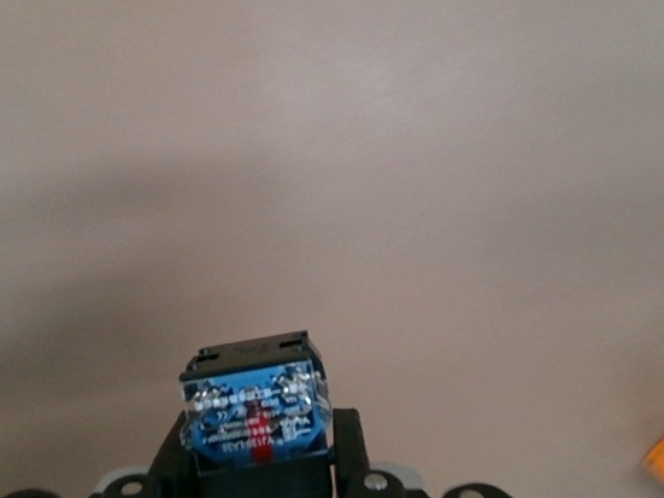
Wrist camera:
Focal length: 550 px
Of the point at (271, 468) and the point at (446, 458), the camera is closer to the point at (271, 468).
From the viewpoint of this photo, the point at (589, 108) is 41.6 centimetres away.
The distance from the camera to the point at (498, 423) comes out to 45.9 centimetres.
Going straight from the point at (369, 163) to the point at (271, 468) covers 29.4 centimetres.
